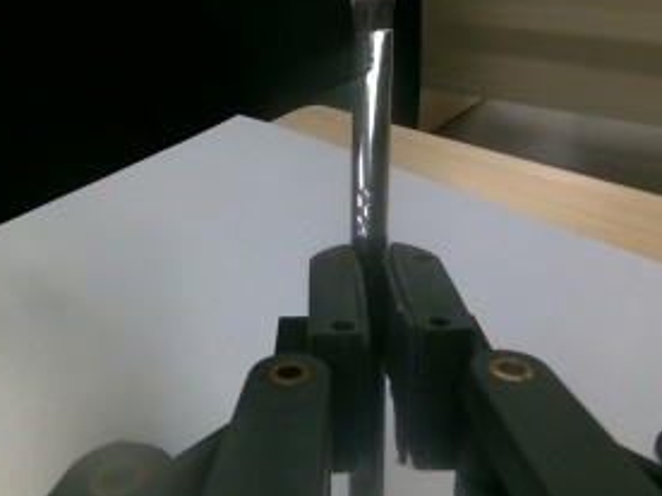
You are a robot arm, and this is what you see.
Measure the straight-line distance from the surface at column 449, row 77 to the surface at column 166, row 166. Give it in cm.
135.0 cm or so.
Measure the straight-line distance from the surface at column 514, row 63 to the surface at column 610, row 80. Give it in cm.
26.4 cm or so.
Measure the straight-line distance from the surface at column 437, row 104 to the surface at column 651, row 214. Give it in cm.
151.7 cm or so.
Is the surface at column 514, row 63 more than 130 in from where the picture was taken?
no
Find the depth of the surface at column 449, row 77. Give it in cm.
Close to 165.5 cm.
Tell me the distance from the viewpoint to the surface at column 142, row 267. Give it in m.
0.366 m.
